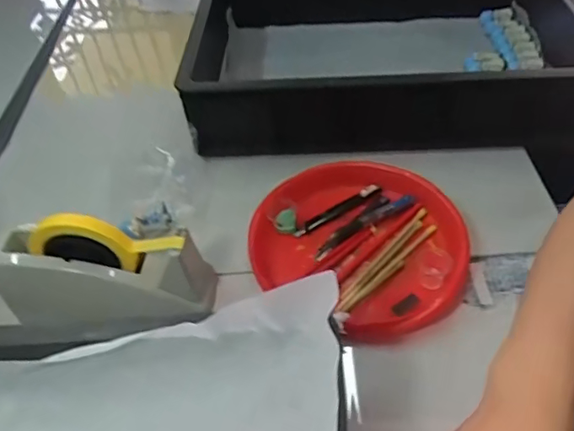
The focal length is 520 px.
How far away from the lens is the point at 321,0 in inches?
41.40

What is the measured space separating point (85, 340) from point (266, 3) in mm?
914

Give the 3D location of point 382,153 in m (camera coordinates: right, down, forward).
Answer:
(0.146, -0.094, 0.784)

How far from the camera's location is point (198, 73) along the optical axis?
0.86 metres

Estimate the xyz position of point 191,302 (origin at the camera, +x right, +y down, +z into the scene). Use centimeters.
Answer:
(-10.2, 9.4, 57.0)

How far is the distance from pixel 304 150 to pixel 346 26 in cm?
45.4

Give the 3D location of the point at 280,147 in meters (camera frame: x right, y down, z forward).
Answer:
(-0.009, -0.102, 0.779)

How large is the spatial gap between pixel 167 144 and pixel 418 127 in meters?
0.36

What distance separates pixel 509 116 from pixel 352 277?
1.114ft

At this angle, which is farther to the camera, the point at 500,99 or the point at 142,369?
the point at 500,99

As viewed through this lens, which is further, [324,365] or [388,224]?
[388,224]

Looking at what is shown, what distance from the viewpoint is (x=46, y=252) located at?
54.9cm

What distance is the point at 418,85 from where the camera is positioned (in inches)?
26.95

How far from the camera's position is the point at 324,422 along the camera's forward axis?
35.1 centimetres

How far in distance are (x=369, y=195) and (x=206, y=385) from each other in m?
0.36

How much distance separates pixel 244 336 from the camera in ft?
1.41

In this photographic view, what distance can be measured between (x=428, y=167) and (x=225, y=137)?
313 mm

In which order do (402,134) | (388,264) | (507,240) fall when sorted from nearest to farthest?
(388,264), (507,240), (402,134)

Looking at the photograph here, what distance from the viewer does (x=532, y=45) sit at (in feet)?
2.97

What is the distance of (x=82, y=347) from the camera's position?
43.2 cm

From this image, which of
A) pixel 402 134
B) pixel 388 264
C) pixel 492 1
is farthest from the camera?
pixel 492 1

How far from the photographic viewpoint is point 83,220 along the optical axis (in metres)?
0.53

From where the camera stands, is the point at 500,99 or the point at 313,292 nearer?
the point at 313,292
